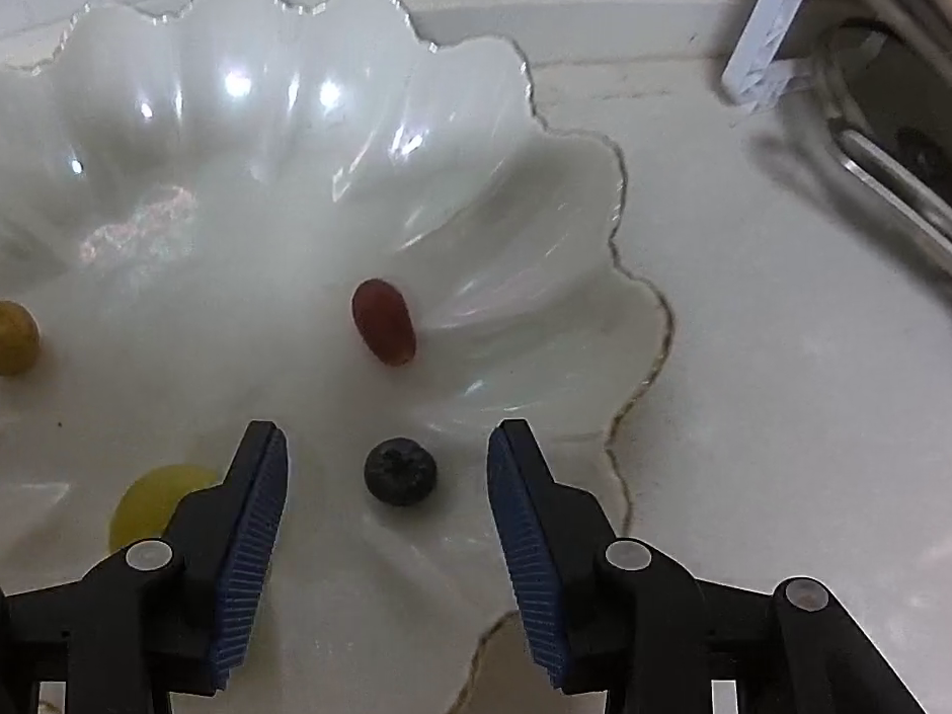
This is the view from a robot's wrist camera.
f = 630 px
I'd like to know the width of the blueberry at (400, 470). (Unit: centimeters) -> 2.4
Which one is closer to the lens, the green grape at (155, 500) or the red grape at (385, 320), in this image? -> green grape
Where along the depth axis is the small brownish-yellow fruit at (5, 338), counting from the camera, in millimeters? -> 198
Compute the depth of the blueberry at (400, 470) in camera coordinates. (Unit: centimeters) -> 18.9
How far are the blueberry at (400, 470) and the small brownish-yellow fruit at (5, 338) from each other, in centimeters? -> 15.0
